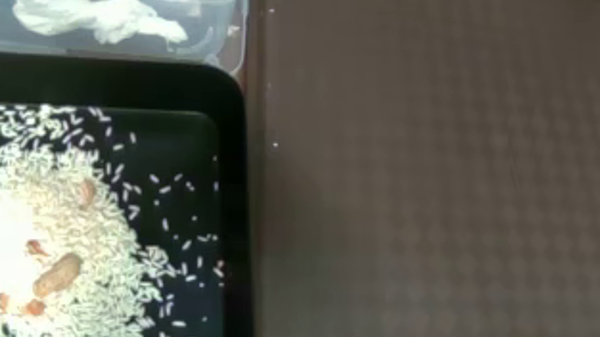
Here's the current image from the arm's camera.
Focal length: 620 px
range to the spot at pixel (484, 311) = 15in.
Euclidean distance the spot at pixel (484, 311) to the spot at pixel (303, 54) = 8in.
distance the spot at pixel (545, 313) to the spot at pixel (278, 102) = 8in.
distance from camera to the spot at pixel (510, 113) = 18in.
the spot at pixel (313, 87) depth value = 16in.
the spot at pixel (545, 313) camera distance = 15in.
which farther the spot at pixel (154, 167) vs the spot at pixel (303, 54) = The spot at pixel (303, 54).
